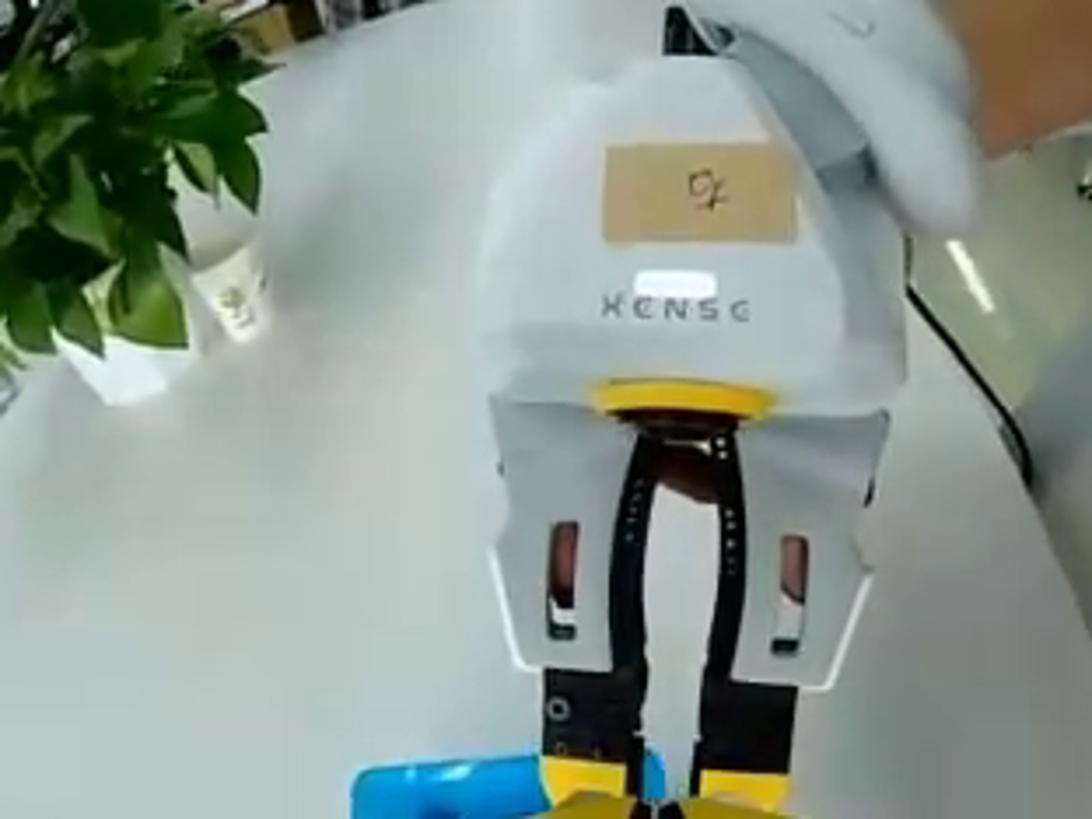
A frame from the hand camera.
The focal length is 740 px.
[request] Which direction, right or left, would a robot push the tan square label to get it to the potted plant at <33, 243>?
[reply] left
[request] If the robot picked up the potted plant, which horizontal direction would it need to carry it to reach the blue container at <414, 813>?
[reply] right
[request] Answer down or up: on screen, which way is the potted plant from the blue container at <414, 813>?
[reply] up
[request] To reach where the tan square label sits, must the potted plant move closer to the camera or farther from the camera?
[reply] closer
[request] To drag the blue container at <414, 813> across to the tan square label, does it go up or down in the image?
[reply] up
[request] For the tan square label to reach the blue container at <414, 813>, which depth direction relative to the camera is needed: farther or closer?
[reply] farther
